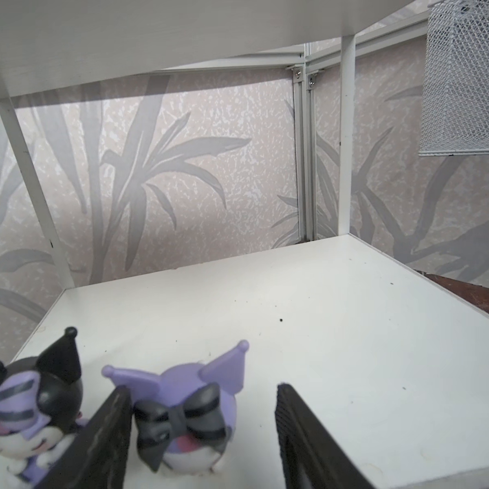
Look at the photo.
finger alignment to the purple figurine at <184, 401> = left: 0.5 cm and up: 0.7 cm
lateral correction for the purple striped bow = left
